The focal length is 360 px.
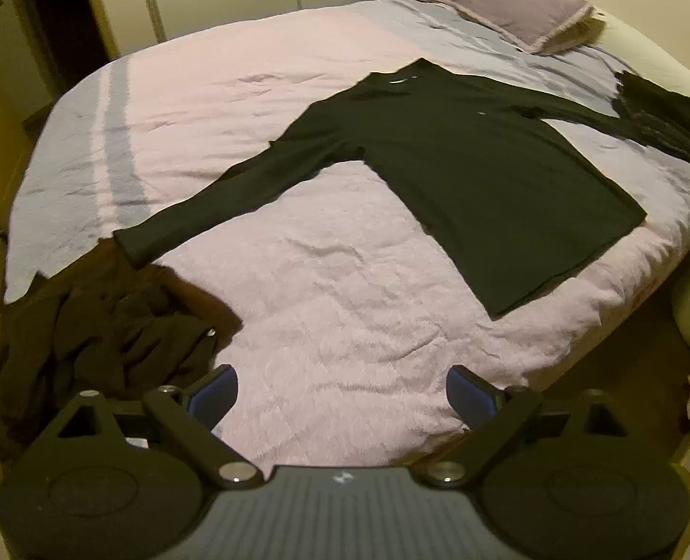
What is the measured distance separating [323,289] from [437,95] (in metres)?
0.563

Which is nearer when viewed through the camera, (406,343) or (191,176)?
(406,343)

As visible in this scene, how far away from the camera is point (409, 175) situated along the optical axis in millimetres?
560

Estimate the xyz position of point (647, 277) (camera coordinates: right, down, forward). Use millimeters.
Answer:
(590, -12, 507)

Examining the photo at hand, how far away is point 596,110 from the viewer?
75.2 centimetres

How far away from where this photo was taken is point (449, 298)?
44.4 centimetres

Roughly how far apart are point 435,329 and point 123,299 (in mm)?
402

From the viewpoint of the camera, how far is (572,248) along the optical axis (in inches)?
18.94

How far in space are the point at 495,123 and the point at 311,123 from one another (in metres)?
0.389

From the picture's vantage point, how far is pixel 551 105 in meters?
0.716

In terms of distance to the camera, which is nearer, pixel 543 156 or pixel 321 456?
pixel 321 456

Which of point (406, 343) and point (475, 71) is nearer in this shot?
point (406, 343)

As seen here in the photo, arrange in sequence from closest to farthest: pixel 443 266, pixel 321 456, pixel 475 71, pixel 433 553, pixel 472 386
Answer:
1. pixel 433 553
2. pixel 472 386
3. pixel 321 456
4. pixel 443 266
5. pixel 475 71

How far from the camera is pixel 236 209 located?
523mm

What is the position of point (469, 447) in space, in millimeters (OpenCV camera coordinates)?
(28, 38, 71)

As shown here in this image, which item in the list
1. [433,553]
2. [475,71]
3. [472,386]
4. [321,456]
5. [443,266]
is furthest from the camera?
[475,71]

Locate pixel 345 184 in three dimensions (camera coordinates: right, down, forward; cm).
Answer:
(0.1, -15.3, 55.7)

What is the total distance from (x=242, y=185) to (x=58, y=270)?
1.171ft

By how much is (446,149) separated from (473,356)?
39.0 cm

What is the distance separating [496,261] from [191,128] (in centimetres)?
64.4

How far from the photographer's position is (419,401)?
0.380 metres

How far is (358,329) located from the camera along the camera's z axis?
425mm

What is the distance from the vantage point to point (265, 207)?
53.3cm
